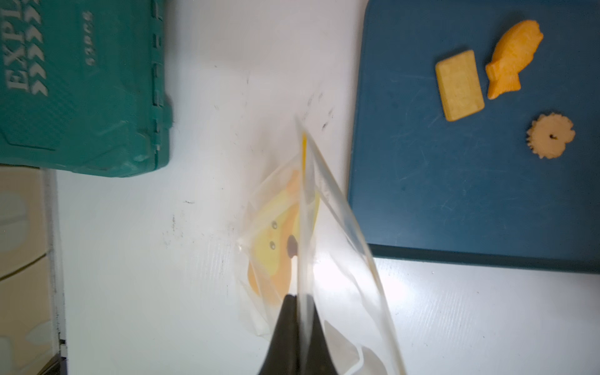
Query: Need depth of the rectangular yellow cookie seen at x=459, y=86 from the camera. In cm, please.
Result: 20.9 cm
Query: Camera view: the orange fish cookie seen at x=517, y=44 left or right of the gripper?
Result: Right
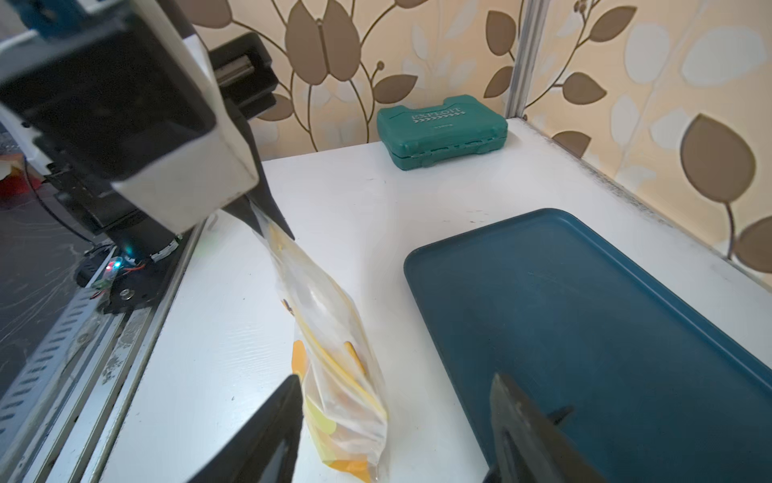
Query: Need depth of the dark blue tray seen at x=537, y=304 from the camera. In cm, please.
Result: 30.6 cm
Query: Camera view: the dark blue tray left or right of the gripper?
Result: Right
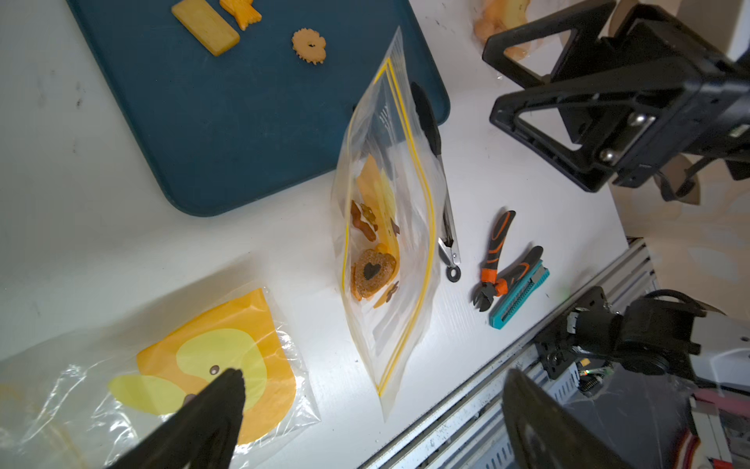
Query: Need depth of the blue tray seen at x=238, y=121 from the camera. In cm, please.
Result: 28.3 cm
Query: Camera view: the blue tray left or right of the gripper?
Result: Left
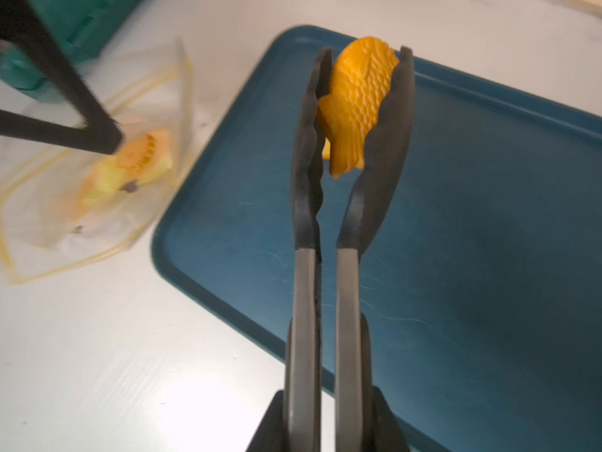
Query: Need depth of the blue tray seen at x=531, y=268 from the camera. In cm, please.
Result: 20.9 cm
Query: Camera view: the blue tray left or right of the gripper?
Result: Right
